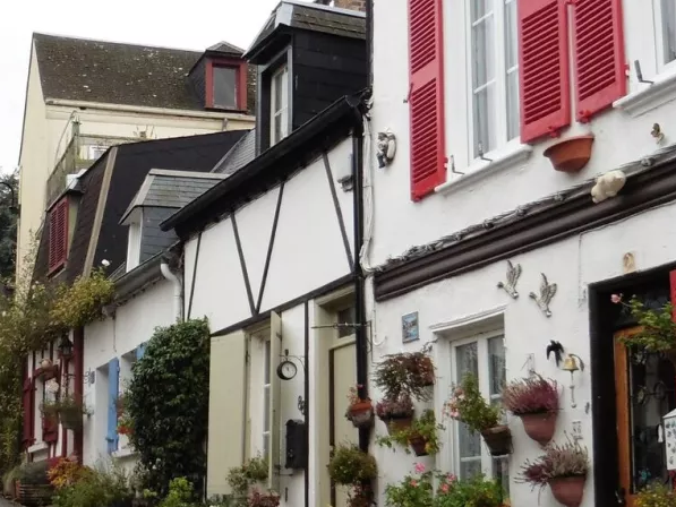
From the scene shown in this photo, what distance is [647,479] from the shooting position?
7.99 m

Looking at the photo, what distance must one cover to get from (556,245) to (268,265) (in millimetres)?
5147

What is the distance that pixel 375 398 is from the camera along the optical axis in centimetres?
1095

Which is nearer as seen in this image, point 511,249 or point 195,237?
point 511,249

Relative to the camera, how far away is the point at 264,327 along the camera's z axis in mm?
13640

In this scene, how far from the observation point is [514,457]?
910 cm

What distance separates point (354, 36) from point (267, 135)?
1380 millimetres

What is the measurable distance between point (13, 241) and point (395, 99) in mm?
39279

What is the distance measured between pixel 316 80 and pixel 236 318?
2.54 meters

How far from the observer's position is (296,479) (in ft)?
41.2

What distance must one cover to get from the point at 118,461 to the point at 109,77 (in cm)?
1459

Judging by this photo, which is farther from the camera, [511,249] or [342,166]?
[342,166]

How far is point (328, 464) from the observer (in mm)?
11388

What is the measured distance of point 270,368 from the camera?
517 inches

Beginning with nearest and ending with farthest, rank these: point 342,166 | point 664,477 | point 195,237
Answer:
point 664,477 → point 342,166 → point 195,237

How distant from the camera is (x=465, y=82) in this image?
10.1 metres

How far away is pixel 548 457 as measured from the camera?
330 inches

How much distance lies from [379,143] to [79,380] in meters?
11.2

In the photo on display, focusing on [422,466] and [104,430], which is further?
[104,430]

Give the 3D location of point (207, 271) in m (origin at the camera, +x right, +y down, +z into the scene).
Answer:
(-1.43, 0.19, 15.30)

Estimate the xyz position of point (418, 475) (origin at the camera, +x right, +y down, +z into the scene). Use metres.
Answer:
(0.56, 1.58, 9.95)

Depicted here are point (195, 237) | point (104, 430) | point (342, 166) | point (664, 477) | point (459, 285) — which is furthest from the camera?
point (104, 430)

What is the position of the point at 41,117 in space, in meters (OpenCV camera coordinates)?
(-6.59, -3.04, 30.76)
